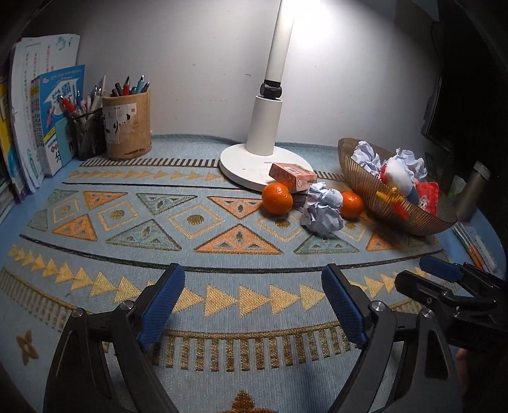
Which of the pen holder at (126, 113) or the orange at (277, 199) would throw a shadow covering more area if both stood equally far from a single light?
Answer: The pen holder
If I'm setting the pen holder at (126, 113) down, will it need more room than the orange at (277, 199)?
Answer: Yes
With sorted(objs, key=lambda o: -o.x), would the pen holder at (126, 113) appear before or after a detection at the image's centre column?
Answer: After
